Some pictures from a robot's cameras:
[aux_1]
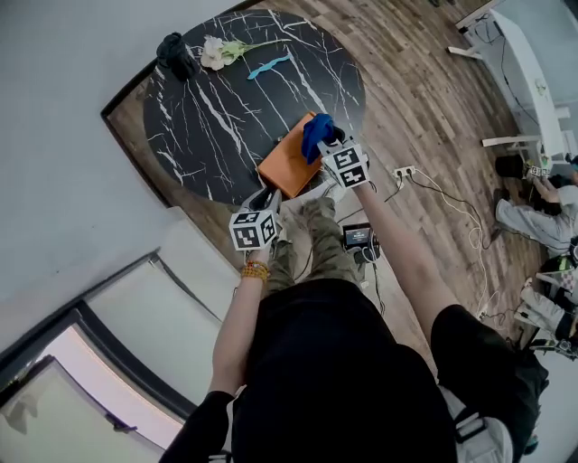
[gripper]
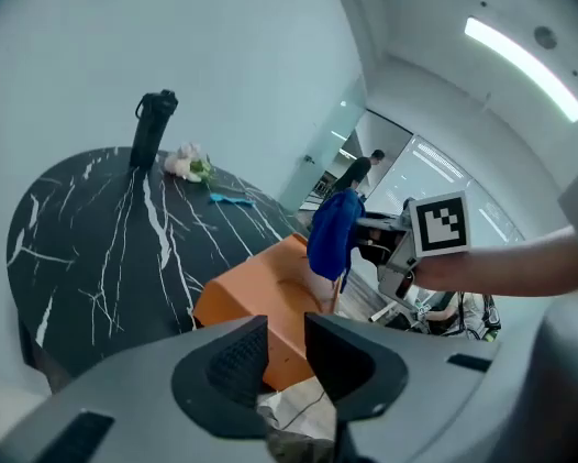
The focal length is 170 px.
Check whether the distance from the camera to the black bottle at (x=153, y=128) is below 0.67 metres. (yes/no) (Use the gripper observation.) Yes
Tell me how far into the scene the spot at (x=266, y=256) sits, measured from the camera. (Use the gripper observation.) ~0.254 metres
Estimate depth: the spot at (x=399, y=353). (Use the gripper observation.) ~0.047 metres
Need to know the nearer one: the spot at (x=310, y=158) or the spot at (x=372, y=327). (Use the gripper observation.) The spot at (x=372, y=327)
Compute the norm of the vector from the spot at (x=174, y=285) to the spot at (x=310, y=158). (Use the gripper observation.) ~2.211 metres
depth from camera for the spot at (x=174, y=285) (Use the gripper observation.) ~0.192 metres
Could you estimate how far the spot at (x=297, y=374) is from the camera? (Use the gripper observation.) ~0.145 metres
